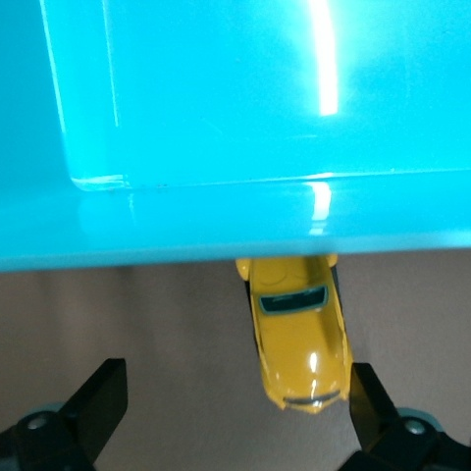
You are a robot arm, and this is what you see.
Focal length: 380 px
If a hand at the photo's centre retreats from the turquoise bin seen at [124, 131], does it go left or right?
right
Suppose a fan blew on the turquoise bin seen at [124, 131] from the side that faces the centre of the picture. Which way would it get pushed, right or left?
left
